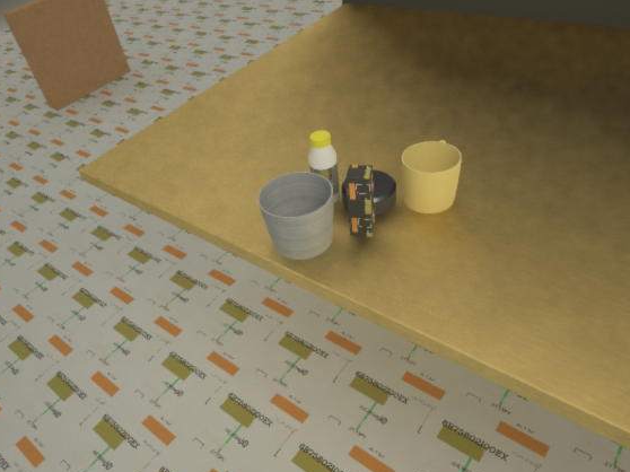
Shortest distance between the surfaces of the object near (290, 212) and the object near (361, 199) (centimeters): 1.8 centimeters
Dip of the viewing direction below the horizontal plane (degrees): 41°
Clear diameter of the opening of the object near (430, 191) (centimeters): 8.1 centimeters
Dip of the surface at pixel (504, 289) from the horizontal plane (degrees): 0°
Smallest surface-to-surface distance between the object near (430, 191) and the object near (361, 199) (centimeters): 6.0 centimeters
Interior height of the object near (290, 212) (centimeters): 7.8 centimeters
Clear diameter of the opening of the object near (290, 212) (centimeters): 10.3 centimeters
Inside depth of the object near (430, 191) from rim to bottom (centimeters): 7.0 centimeters
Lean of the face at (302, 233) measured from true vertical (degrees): 5°
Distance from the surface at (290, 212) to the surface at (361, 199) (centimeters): 13.1 centimeters
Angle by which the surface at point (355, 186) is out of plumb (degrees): 0°
